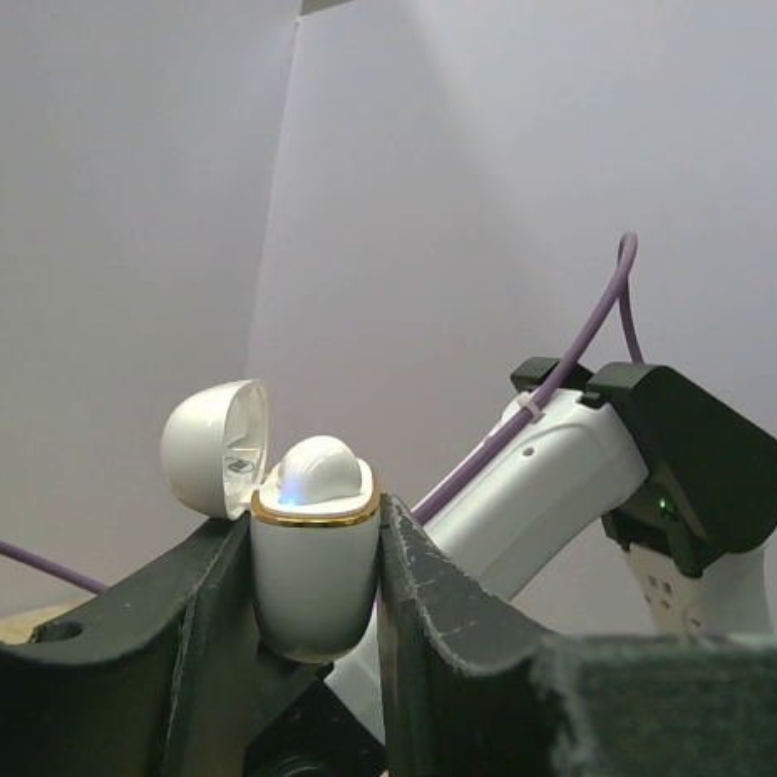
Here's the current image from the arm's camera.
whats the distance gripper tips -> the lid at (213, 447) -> about 0.049 meters
